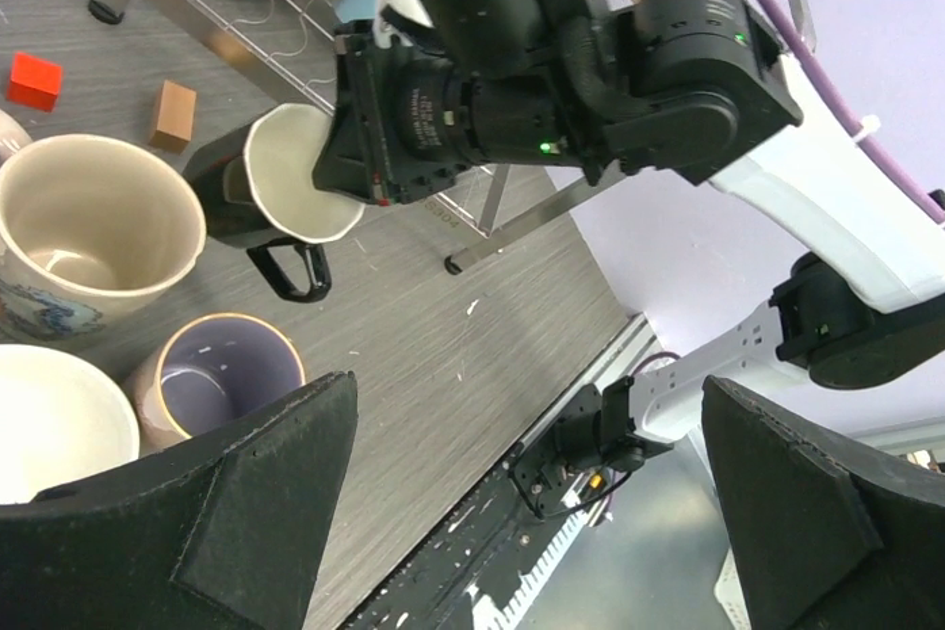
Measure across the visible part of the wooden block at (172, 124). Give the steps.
Real size ≈ 5.7 cm
Endpoints: (168, 151), (179, 84)
Size in pixels = √((179 − 168)² + (151 − 84)²) = 68 px
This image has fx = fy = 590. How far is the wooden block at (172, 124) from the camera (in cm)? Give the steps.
Distance from the camera = focal length × real size ÷ size in pixels = 590 × 5.7 ÷ 68 = 49.5 cm
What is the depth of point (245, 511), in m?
0.091
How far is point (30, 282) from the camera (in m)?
0.293
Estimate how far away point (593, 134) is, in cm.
27.2
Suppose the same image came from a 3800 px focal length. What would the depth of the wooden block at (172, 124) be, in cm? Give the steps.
Distance from the camera = focal length × real size ÷ size in pixels = 3800 × 5.7 ÷ 68 = 318.5 cm
